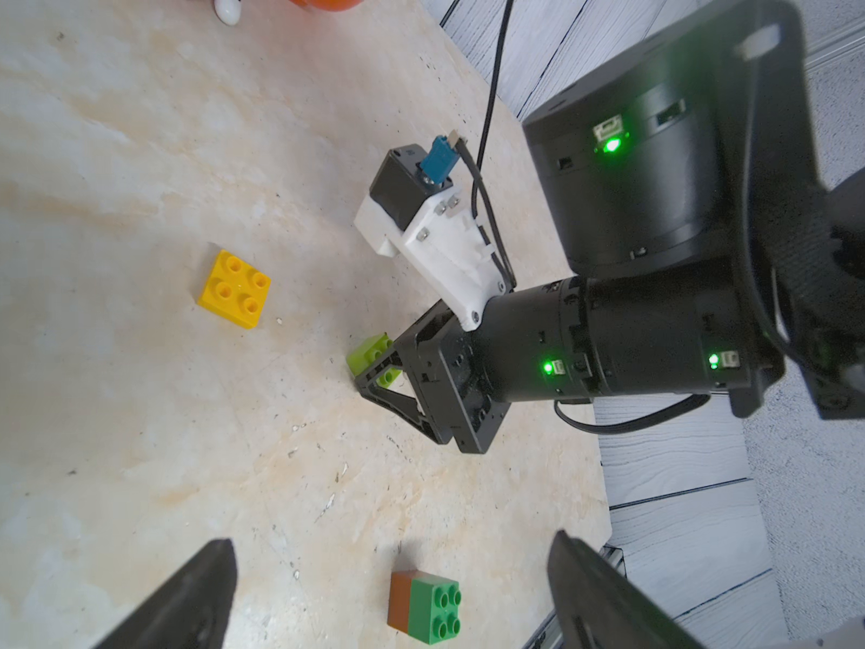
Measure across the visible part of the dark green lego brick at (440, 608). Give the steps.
True span ~ 3.4 cm
Edges: (409, 607), (458, 610)
Span in the image = sqrt((458 - 409)**2 + (610 - 607)**2) = 49 px
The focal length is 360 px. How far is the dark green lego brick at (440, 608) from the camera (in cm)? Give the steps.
Depth = focal length * true span / span in the image = 360 * 3.4 / 49 = 25.0 cm
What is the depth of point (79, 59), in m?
0.173
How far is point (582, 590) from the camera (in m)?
0.078
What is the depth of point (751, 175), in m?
0.094
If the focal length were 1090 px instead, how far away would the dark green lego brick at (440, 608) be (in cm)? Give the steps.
Depth = focal length * true span / span in the image = 1090 * 3.4 / 49 = 75.6 cm
